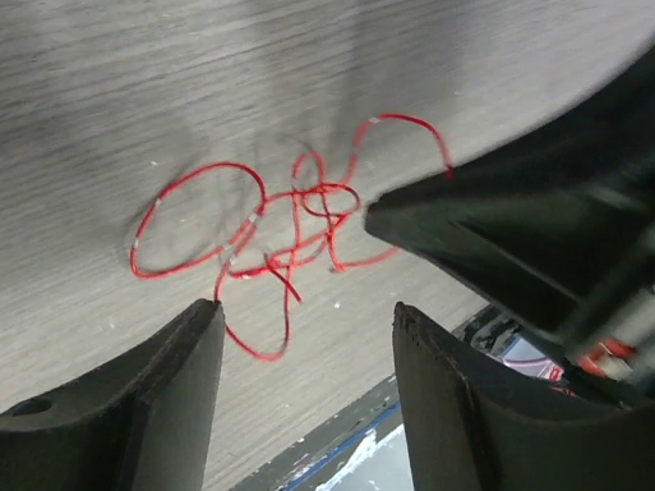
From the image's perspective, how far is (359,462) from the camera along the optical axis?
0.463m

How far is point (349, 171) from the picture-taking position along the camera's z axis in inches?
8.36

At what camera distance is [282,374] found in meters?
0.278

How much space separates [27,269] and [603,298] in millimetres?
167

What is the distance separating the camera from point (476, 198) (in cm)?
15.6

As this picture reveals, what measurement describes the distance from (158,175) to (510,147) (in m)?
0.110

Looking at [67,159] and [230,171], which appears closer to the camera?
[67,159]

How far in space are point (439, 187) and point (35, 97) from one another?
0.121m

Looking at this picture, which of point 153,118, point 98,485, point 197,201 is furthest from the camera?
point 197,201

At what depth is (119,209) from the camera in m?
0.150

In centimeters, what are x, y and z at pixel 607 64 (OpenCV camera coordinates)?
(17.6, -11.4, 31.6)

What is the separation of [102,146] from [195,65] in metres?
0.034

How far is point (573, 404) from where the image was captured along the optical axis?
0.067 m

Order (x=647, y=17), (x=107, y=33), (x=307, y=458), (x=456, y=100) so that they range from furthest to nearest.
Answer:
(x=307, y=458) > (x=647, y=17) > (x=456, y=100) > (x=107, y=33)

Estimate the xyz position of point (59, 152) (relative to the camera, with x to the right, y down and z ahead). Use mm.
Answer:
(-70, -24, 129)

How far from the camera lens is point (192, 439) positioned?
10.8cm

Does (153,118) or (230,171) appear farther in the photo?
(230,171)

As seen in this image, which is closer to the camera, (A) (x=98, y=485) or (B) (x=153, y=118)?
(A) (x=98, y=485)

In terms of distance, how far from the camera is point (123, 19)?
0.395ft

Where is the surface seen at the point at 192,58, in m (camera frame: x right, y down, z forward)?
(-0.037, -0.052, 0.137)

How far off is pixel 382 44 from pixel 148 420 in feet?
0.496

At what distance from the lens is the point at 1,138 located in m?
0.118

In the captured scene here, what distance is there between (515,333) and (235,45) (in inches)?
17.26
